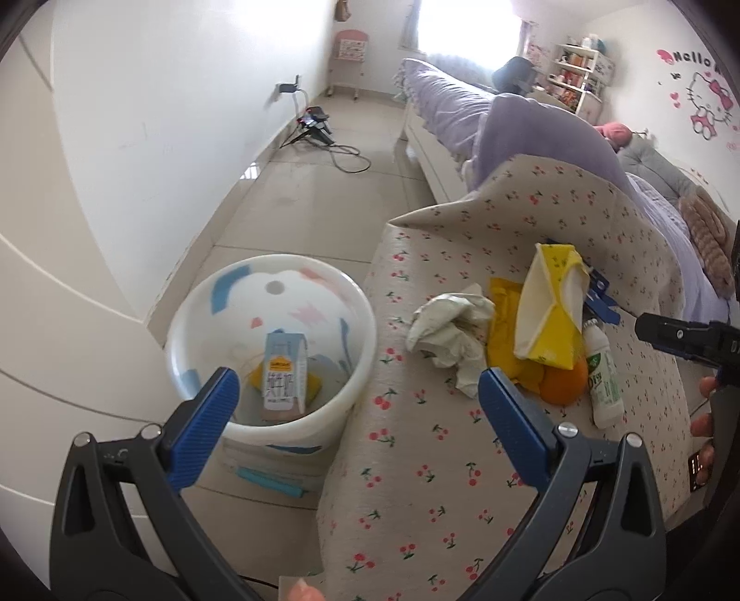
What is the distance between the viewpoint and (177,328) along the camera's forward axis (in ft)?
0.722

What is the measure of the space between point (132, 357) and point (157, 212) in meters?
0.304

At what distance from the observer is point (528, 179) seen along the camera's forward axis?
10.60 inches

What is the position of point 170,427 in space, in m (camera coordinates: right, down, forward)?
(-0.054, 0.040, 0.062)

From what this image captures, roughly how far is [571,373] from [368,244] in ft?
2.225

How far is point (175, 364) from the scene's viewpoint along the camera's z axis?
0.196 metres

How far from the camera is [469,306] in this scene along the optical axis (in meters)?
0.204

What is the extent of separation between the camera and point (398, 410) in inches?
7.45

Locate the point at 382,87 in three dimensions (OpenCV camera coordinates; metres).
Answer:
(0.255, -2.086, 2.380)

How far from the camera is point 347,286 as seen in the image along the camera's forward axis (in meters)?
0.267

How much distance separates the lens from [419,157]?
1188mm

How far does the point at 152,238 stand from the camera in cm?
43.8

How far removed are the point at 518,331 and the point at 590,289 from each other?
0.119 meters

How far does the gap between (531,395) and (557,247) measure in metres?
0.140

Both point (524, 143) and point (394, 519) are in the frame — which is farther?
point (524, 143)

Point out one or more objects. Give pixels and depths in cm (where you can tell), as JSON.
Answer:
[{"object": "torn yellow bag", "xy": [551, 310], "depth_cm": 20.5}, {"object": "crumpled white wrapper", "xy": [451, 325], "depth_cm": 20.4}, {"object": "shelf", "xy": [578, 70]}, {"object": "white bin", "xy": [273, 342], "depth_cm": 34.3}, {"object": "light-blue milk carton", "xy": [284, 370], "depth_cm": 32.0}, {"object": "purple cover", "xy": [463, 107], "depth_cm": 60.4}]

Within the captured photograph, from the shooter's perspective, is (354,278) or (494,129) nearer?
(494,129)

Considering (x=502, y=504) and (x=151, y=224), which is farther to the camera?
(x=151, y=224)
